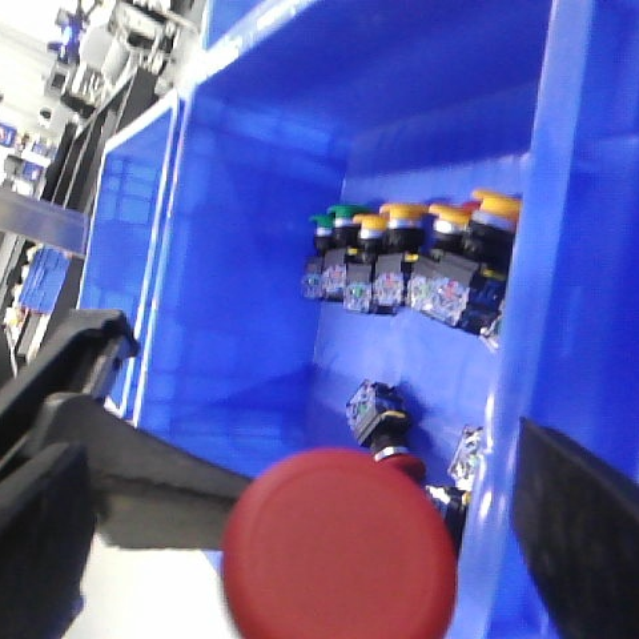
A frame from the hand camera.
Relative to the gripper's current aim, how far over and up or down is the red button at (338, 549)? 5 mm right and 2 mm down
